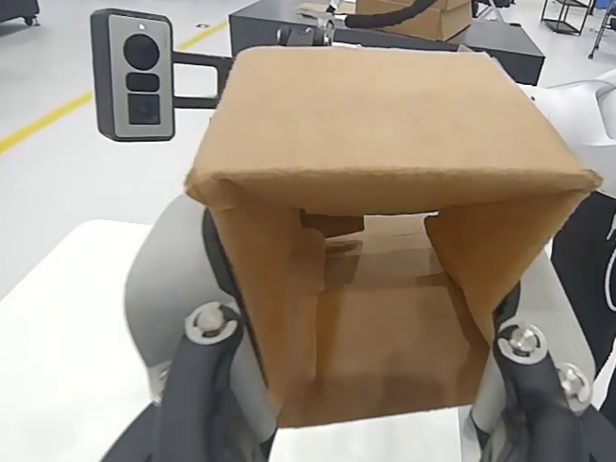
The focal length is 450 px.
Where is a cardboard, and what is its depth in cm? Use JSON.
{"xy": [325, 157], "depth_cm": 8.2}
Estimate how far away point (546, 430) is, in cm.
7.6
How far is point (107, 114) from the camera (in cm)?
23.2
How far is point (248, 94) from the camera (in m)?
0.100
